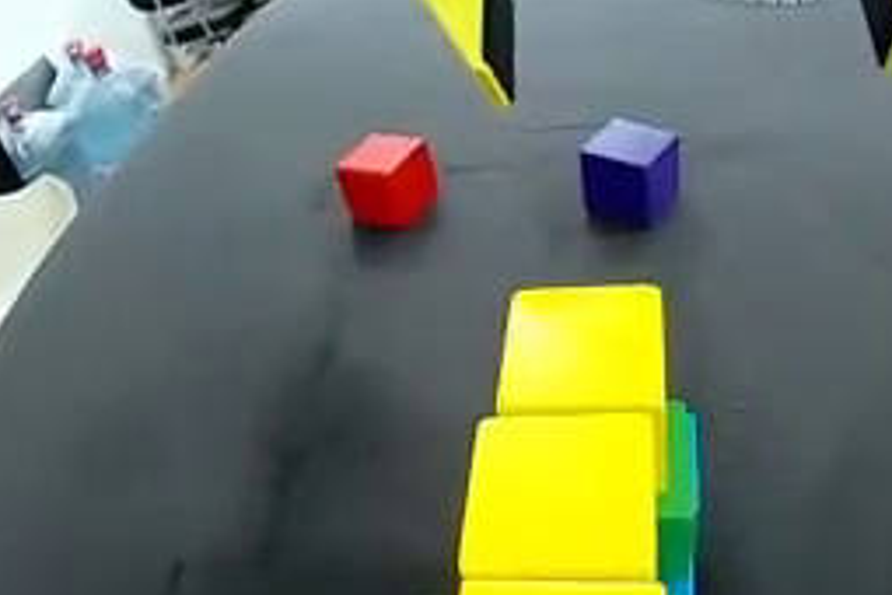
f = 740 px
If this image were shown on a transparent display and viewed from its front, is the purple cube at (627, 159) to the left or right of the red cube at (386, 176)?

right

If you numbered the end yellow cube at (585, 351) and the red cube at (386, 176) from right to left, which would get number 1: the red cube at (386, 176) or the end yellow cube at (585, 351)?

the end yellow cube

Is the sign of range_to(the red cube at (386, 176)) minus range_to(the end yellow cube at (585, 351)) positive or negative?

positive

